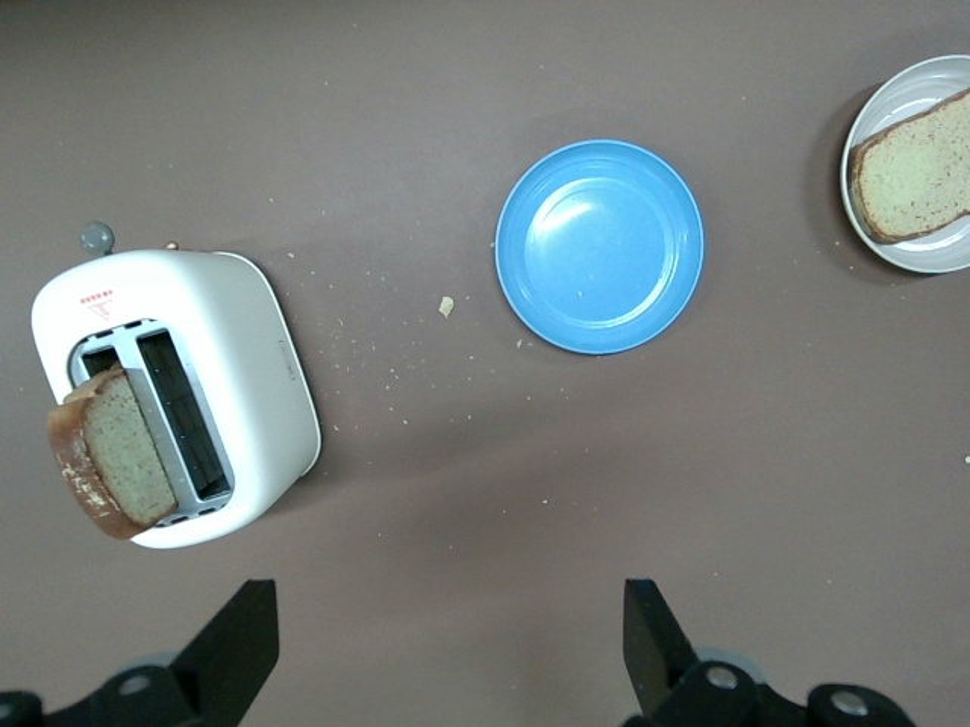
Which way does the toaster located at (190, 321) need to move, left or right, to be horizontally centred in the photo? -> Right
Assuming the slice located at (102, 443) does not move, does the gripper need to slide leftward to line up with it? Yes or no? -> Yes
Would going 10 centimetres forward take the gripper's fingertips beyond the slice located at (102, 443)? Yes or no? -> No
